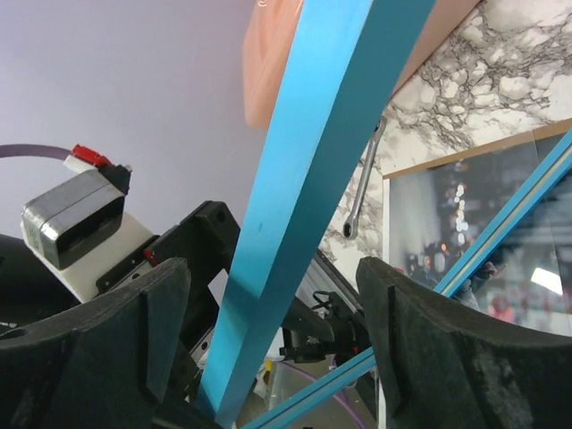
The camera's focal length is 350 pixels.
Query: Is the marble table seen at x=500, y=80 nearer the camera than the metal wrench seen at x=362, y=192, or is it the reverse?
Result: The marble table is closest.
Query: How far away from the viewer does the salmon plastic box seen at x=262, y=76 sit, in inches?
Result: The camera is 20.7 in from the salmon plastic box seen at x=262, y=76.
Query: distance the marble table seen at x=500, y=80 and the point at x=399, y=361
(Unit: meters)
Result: About 0.405 m.
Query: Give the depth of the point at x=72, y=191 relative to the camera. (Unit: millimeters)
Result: Approximately 170 mm.
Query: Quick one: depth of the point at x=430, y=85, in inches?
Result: I'd estimate 19.4 in.
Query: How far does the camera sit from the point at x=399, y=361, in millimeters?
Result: It's about 98 mm away.
